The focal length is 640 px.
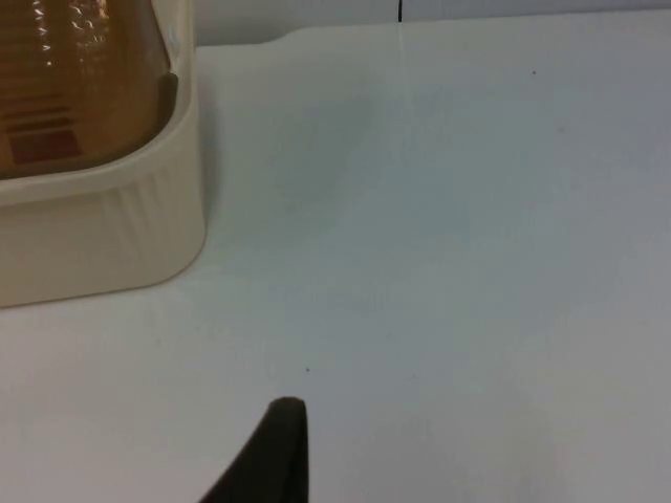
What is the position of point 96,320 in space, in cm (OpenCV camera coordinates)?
(-17.6, 3.7, 47.8)

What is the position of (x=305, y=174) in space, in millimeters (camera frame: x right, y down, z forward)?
(-26, -86, 574)

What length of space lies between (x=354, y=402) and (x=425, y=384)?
0.163ft

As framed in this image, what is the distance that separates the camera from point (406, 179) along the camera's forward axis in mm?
565

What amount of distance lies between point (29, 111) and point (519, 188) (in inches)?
14.96

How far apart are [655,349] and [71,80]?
0.421 meters

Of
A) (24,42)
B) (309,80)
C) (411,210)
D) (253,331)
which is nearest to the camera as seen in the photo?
(24,42)

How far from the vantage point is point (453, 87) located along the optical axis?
650 mm

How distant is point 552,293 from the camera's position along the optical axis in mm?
477

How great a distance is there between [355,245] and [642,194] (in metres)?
0.246

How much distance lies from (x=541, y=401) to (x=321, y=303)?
0.552 ft

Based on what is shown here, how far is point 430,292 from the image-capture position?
0.482m

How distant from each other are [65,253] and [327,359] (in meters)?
0.194

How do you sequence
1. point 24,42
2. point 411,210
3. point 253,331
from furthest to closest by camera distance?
point 411,210, point 253,331, point 24,42

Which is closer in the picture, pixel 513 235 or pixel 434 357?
pixel 434 357

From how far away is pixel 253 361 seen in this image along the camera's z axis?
0.450m

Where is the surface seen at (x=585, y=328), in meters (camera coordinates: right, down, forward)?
(0.178, 0.042, 0.456)

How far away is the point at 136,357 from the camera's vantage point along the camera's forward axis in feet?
1.495

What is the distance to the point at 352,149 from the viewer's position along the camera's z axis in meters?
0.594

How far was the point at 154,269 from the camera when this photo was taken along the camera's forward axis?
48.2 centimetres

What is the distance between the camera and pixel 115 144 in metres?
0.392

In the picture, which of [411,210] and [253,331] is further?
[411,210]
